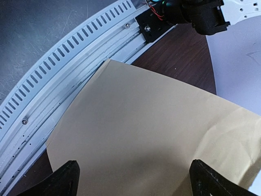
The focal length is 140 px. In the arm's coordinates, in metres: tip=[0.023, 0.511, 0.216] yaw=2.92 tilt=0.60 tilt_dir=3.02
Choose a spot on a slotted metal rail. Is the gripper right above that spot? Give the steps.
Slotted metal rail: at (73, 69)
Going straight down, the gripper lands at: (75, 97)
Offset right in the image: about 0.005 m
Offset up in the image: about 0.051 m
Image right, in the arm's axes = (cos(yaw), sin(yaw)) = (cos(2.92), sin(2.92)) = (-0.976, 0.220)
Image up, in the arm's axes = (-sin(yaw), cos(yaw)) = (-0.220, -0.976)
Move = offset right * image right + offset up * image up = 0.005 * (-0.976, 0.220) + 0.051 * (-0.220, -0.976) = (-0.016, -0.049) m
Target = tip + move = (0.023, 0.511) + (-0.016, -0.049) = (0.007, 0.462) m
Length of the move = sqrt((-0.016)^2 + (-0.049)^2) = 0.052 m
Lined up (within 0.02 m)? 0.052 >= 0.02, so no
